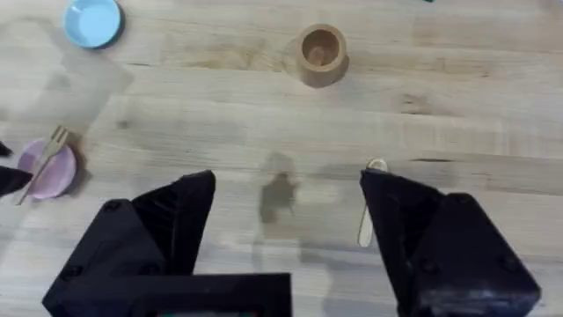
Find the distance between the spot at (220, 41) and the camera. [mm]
436 millimetres

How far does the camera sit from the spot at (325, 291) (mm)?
397 millimetres

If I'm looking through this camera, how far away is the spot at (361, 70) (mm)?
423 millimetres

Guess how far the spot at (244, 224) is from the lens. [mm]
409 millimetres

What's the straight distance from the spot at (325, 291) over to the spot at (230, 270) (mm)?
121 millimetres

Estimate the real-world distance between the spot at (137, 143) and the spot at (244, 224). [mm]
177 millimetres

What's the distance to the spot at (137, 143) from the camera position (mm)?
425 millimetres

